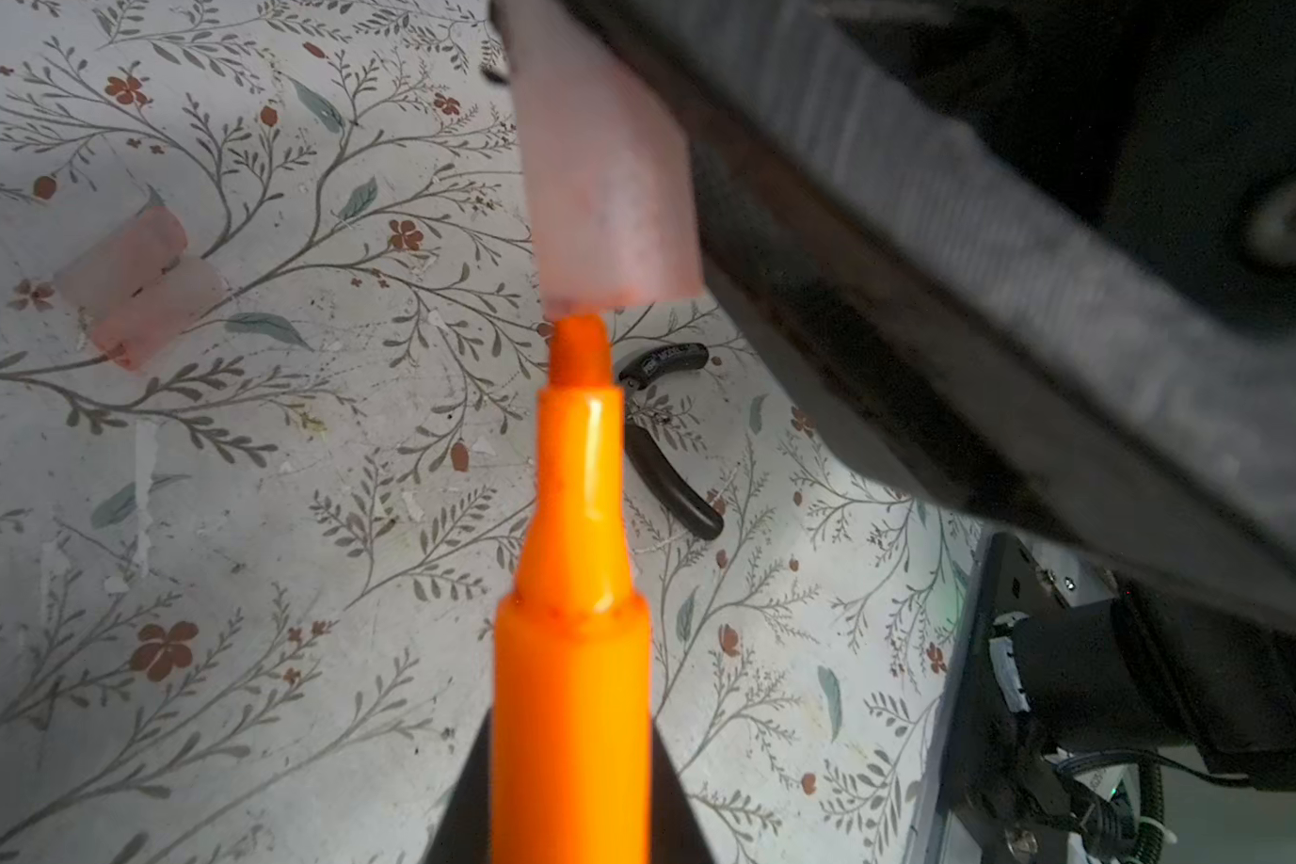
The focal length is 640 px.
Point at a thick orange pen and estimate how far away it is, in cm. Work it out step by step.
Location: (571, 599)
Opposite edges: (495, 626), (650, 626)
Size in pixels = 650 - 495 = 155 px
Real size: about 1.5 cm
Distance = focal length * real size / size in pixels = 640 * 1.5 / 155 = 6.2 cm
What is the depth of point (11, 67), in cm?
20.7
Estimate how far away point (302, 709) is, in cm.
17.0
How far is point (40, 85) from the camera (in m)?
0.209
